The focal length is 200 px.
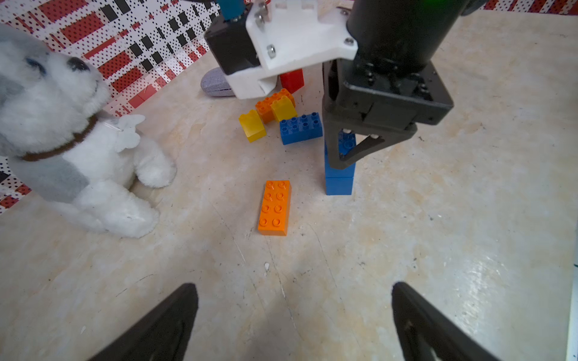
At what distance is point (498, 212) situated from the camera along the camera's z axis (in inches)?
8.68

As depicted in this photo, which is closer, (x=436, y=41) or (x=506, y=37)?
(x=436, y=41)

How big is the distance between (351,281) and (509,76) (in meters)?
0.387

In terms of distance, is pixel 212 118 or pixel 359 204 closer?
pixel 359 204

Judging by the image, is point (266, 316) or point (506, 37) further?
point (506, 37)

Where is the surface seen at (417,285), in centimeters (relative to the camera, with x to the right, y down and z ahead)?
(12.4, 9.9, 20.0)

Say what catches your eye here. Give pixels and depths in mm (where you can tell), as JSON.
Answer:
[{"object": "thicker orange brick", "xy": [272, 103], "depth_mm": 329}, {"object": "loose blue brick", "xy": [301, 127], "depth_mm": 307}, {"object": "red brick", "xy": [291, 80]}]

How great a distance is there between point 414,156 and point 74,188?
0.411 metres

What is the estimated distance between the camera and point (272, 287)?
0.221 metres

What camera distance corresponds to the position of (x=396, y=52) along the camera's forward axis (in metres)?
0.112

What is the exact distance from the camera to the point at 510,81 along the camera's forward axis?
310mm

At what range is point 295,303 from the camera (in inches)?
8.25

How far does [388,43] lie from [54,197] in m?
0.366

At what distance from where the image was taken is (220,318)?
214 mm

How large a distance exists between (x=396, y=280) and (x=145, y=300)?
0.920 feet

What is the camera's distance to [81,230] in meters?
0.304

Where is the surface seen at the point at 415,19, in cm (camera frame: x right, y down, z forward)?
(6.0, -7.2, 9.8)

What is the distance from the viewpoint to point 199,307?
0.223 metres
